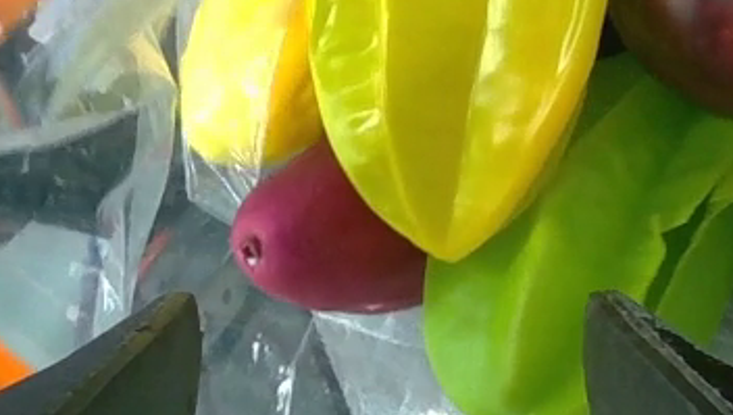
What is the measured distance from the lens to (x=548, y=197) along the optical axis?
177 millimetres

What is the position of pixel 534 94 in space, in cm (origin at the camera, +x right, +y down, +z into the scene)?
(3.1, -2.0, 16.3)

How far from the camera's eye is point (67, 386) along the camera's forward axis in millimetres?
101

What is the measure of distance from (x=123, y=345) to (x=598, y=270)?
0.323ft

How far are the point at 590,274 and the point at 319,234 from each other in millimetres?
56

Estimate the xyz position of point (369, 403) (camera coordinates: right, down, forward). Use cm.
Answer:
(0.1, 6.3, 29.1)

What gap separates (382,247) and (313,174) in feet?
0.070

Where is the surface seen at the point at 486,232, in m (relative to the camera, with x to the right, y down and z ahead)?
(0.023, 0.005, 0.171)

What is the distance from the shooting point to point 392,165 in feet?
0.544

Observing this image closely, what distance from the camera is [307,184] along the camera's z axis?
19.0 centimetres

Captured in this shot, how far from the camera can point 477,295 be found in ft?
0.598

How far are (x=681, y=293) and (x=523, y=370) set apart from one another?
1.46 inches

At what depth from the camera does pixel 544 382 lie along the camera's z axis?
0.586ft

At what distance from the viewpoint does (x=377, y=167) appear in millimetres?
167

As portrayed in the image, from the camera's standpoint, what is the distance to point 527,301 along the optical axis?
17.5 cm

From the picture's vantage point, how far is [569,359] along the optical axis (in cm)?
17.9
